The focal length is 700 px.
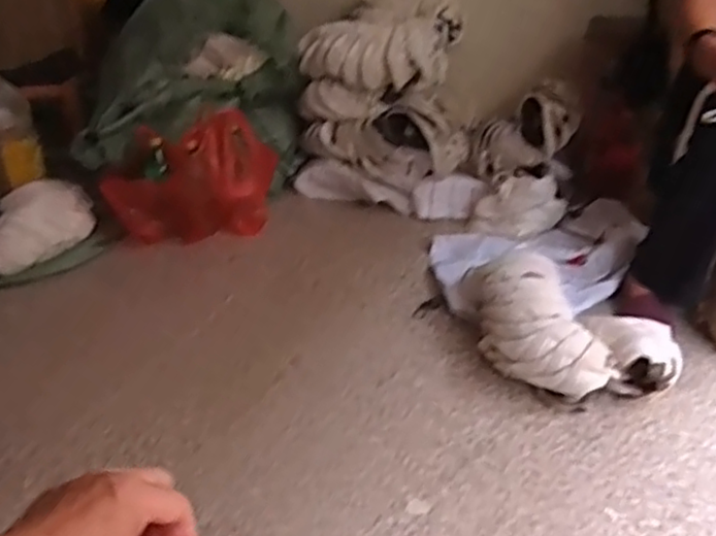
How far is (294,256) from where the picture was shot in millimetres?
1661

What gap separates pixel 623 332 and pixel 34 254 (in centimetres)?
121.6

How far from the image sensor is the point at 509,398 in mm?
1243

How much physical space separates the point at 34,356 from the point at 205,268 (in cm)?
40.3

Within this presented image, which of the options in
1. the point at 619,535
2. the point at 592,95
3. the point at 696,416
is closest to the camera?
the point at 619,535

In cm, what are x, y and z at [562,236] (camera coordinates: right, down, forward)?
(48.9, -7.5, 168.2)

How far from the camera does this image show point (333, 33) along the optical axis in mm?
1902

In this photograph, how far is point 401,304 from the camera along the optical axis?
1.512 meters

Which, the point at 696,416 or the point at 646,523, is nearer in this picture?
the point at 646,523

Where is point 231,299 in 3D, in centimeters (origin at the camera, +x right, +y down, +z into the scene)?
(-27.1, 6.8, 151.2)

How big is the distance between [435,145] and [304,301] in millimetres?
653

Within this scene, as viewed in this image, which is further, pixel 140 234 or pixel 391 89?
pixel 391 89

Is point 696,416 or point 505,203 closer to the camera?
point 696,416

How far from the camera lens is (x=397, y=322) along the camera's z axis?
1462 millimetres

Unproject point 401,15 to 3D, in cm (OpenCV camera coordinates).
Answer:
(11.8, -68.1, 190.2)

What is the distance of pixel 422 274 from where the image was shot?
1588 millimetres

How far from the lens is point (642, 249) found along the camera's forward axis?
1.416 meters

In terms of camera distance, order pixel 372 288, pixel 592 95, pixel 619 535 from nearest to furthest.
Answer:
pixel 619 535 < pixel 372 288 < pixel 592 95

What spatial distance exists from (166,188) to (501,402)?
35.55 inches

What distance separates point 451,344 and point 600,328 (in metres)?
0.296

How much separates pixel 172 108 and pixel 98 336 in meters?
0.644

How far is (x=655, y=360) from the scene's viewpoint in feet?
3.826

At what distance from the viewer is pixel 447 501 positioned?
3.477 feet
